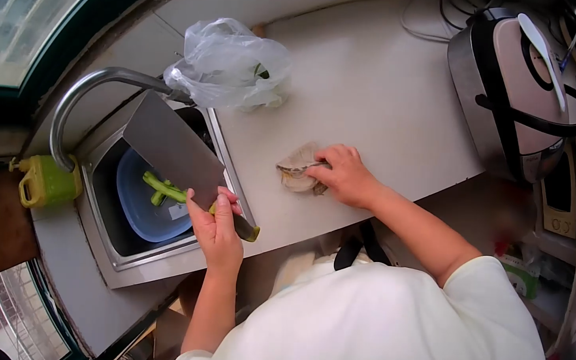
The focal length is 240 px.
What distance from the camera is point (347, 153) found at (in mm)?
429

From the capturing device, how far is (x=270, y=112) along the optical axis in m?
0.51

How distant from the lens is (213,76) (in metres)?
0.39

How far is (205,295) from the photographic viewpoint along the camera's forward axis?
0.997 ft

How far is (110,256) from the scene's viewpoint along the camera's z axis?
1.905 feet

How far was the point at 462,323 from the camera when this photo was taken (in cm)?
15.7

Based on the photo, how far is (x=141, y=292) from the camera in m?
0.73

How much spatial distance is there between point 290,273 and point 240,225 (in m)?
0.17

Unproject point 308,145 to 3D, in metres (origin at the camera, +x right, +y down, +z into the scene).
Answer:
(0.041, -0.067, 0.472)

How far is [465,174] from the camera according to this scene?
44.4 centimetres

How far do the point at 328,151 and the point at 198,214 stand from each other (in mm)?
261

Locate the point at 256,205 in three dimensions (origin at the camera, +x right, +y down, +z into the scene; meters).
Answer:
(-0.067, 0.054, 0.514)

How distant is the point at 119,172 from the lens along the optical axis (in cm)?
65.4

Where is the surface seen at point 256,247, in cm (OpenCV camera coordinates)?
(-7.0, 15.0, 52.4)
